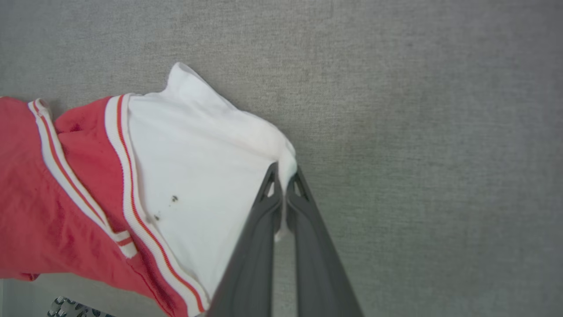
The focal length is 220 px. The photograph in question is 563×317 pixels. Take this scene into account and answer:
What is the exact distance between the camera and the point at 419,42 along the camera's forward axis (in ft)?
0.41

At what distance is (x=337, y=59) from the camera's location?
133mm

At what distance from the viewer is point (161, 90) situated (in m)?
0.16

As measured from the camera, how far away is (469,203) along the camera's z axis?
119 millimetres

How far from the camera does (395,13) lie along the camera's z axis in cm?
12.8

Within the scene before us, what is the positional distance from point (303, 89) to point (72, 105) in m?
0.20

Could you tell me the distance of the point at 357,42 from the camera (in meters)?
0.13

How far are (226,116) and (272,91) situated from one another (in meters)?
0.03

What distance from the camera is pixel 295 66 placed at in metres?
0.14

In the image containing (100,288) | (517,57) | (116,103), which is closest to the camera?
(517,57)

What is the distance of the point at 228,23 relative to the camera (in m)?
0.15

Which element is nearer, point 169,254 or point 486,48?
point 486,48

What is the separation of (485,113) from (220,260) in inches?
7.27

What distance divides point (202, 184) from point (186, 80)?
71 millimetres

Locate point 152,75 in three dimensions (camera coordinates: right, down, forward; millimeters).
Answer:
(-96, -60, 159)

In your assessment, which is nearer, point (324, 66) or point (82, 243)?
point (324, 66)

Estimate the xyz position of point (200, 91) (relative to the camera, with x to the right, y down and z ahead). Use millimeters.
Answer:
(-53, -43, 142)

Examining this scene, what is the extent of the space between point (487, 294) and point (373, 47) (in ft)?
0.53

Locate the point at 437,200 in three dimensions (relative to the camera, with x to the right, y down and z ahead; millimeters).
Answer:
(91, 26, 123)

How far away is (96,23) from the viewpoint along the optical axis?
0.18 meters

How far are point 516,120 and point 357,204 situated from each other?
0.10 metres

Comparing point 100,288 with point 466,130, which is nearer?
point 466,130

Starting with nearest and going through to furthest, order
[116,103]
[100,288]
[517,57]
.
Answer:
[517,57] < [116,103] < [100,288]
